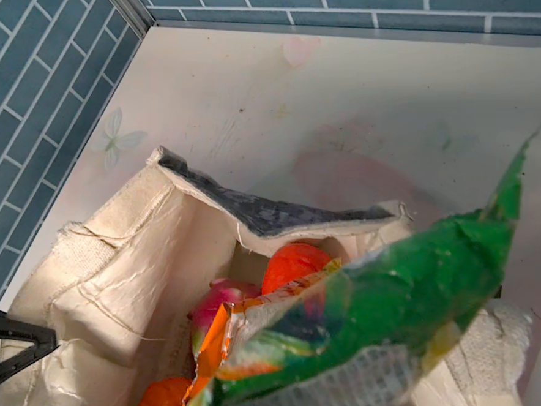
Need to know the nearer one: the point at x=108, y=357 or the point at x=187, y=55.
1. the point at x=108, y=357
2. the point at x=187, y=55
1. the point at x=108, y=357
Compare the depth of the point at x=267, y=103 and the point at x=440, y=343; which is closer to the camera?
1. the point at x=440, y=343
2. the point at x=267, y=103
1. the point at x=440, y=343
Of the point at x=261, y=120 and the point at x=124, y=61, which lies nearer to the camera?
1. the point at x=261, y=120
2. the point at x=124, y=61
1. the point at x=261, y=120
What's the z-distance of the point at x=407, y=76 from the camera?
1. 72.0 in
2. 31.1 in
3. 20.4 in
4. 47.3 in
3. 20.4 in
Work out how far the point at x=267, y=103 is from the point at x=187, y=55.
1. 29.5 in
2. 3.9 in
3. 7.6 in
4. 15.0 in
3. 7.6 in
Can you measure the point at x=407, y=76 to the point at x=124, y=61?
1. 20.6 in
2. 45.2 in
1. 20.6 in
